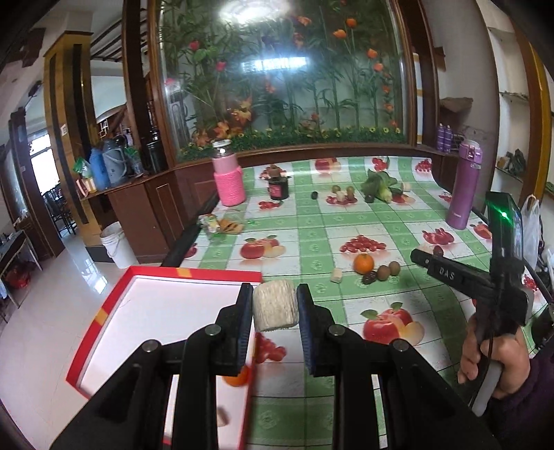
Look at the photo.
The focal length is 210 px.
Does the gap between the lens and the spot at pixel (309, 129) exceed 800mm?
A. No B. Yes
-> B
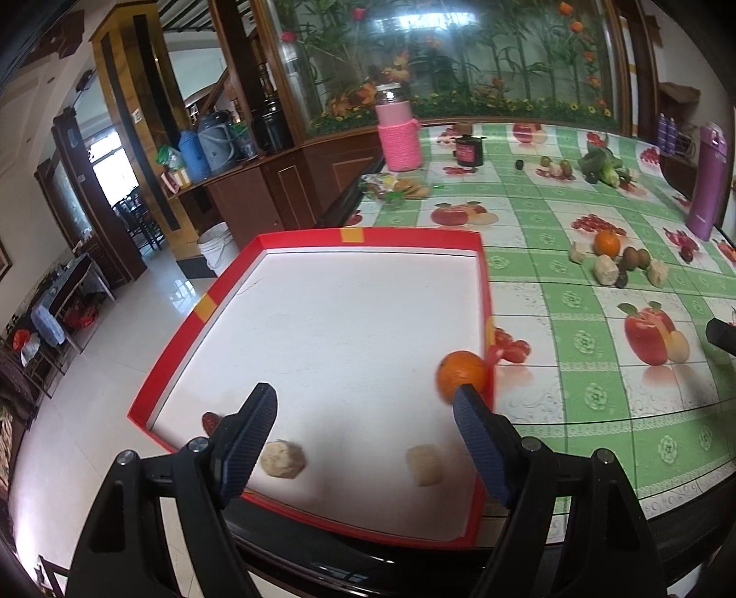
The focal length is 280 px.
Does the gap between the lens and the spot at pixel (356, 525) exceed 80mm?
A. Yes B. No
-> A
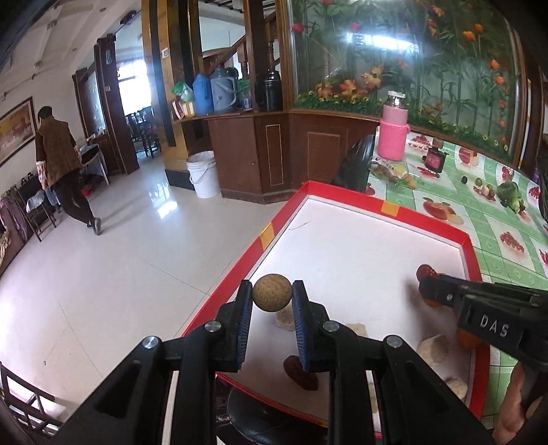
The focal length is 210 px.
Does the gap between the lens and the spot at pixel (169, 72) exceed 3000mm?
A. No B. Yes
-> A
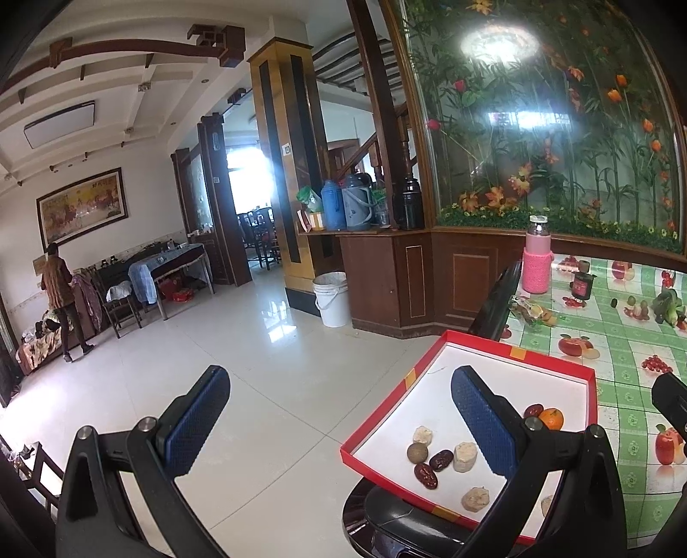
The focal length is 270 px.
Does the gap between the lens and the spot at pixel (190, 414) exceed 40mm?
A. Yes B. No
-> A
